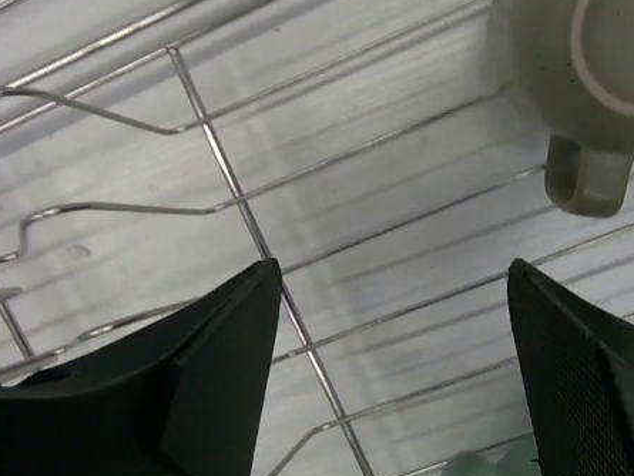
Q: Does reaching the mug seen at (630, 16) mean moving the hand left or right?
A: right
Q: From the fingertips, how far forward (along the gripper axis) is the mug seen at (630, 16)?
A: 32 millimeters
